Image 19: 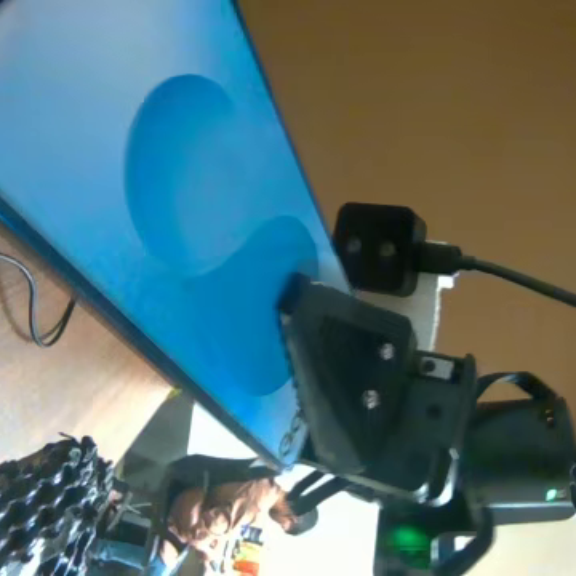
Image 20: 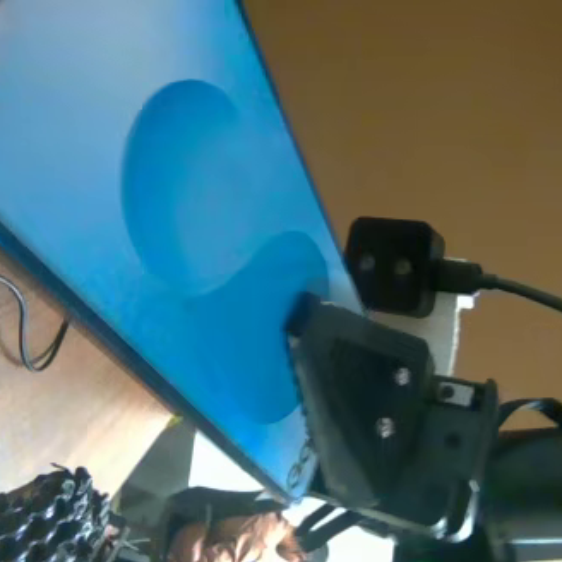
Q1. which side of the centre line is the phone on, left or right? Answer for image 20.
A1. Left

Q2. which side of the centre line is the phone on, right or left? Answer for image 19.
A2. Left

